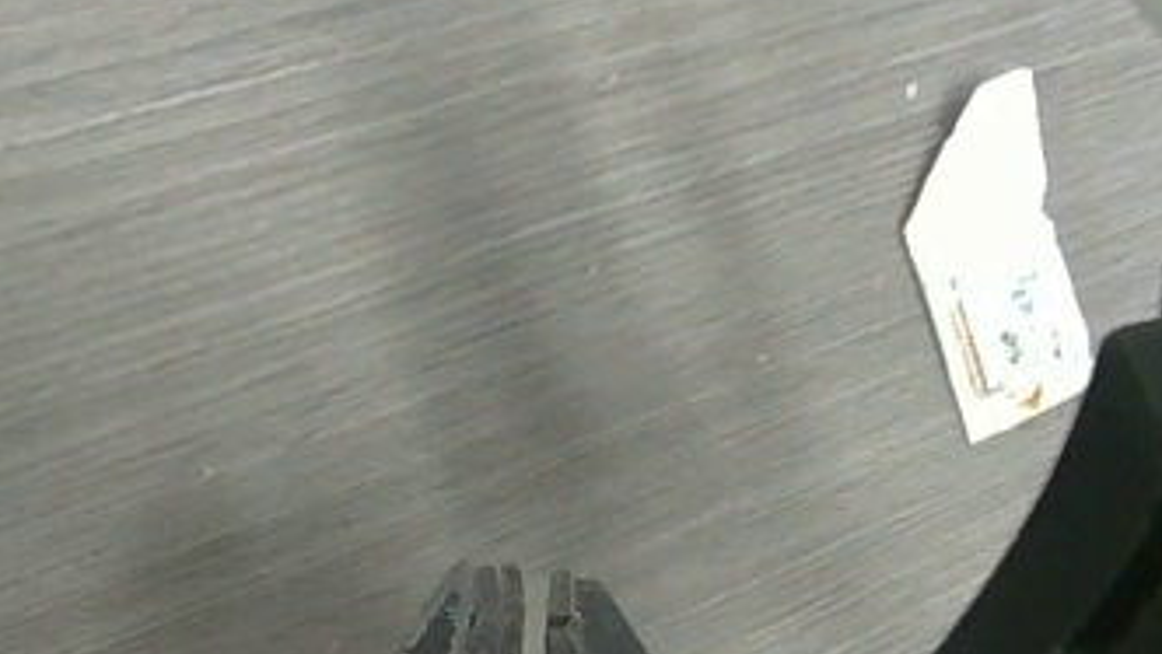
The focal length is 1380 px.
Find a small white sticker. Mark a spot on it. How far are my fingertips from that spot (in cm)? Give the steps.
Where the fingertips would meet: at (528, 606), depth ≈ 14.9 cm
Small white sticker: at (981, 236), depth ≈ 38.9 cm
Forward = object depth − fingertip depth = 38.9 − 14.9 = 24.0 cm
Right of the fingertips ≈ 12.3 cm
Down from the fingertips ≈ -7.5 cm
Total distance = √(forward² + right² + down²) = √(24.0² + 12.3² + (-7.5)²) = 28.0 cm
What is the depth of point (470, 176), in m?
0.332
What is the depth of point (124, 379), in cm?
29.8
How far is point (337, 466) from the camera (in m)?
0.316
